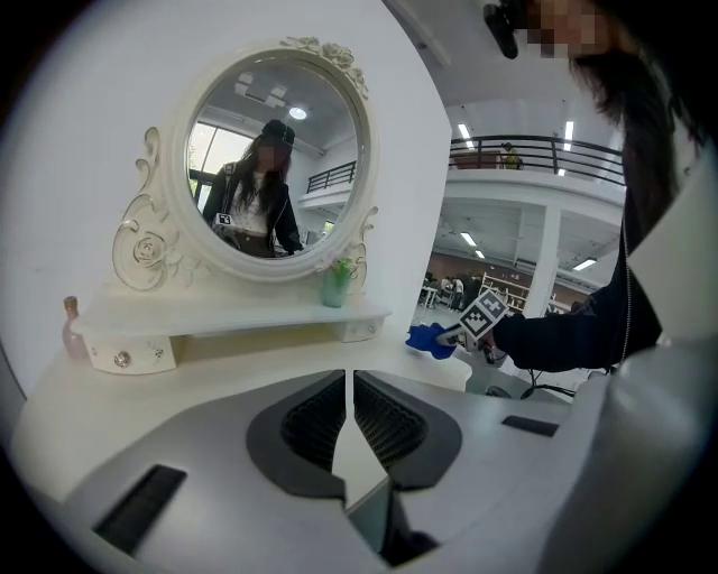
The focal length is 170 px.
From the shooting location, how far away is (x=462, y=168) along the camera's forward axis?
234.5cm

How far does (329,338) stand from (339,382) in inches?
15.35

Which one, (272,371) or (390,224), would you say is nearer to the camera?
(272,371)

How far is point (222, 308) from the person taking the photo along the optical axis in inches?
11.37

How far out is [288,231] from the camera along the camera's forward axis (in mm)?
406

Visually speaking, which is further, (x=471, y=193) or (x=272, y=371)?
(x=471, y=193)

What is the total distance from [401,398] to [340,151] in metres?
0.594

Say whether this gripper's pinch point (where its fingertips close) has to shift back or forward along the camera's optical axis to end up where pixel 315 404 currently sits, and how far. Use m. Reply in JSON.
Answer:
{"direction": "back", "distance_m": 0.036}

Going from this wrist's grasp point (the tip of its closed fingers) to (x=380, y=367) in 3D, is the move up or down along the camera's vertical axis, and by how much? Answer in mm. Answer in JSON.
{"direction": "down", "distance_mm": 147}

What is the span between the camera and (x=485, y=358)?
31.7 cm

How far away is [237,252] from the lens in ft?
1.020

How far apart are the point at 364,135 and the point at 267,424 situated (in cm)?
64.6

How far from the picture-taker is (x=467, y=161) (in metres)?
2.263

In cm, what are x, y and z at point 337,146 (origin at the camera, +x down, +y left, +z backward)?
(-42.3, 5.9, -42.1)

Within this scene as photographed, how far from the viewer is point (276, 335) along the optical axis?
0.401 metres

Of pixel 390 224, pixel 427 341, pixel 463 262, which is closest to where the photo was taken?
pixel 427 341

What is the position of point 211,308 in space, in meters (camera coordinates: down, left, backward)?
(0.044, 0.287, -0.273)

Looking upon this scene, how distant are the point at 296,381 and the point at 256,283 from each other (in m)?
0.341

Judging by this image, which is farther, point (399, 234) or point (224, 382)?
point (399, 234)

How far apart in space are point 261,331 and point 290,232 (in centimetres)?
26.5

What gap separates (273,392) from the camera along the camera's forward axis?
72mm

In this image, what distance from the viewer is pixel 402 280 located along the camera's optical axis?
2.621ft

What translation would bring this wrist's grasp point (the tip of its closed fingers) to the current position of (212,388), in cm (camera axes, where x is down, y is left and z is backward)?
(11.2, 24.2, -9.0)

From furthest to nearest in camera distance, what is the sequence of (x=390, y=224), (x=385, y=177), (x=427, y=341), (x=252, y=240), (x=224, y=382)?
(x=390, y=224)
(x=385, y=177)
(x=427, y=341)
(x=252, y=240)
(x=224, y=382)

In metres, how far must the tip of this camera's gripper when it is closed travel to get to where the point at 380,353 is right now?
0.379

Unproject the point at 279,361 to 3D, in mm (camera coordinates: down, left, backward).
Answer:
(158, 161, -322)
